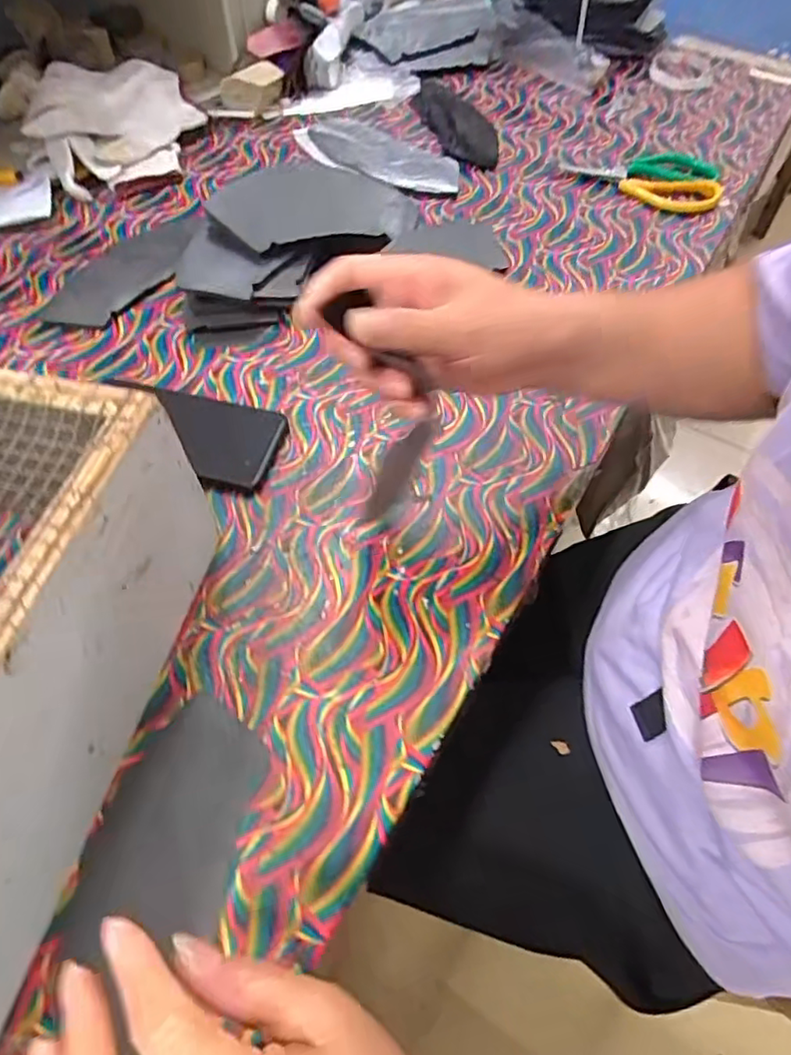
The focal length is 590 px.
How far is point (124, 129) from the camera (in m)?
0.636
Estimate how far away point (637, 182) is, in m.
0.673
